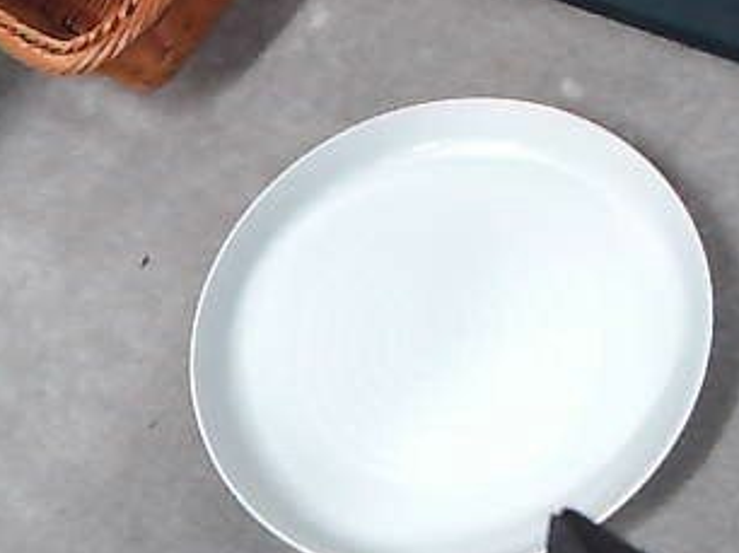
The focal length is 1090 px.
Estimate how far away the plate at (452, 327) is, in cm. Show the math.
True span ≈ 18.4 cm
Opposite edges: (220, 470), (681, 206)
Apparent span = √((681 - 220)² + (470 - 206)²) = 531 px
Depth = focal length × true span / apparent span = 1090 × 18.4 / 531 = 37.8 cm
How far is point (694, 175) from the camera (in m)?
0.39
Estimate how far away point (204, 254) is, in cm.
46.4
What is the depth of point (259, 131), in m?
0.48
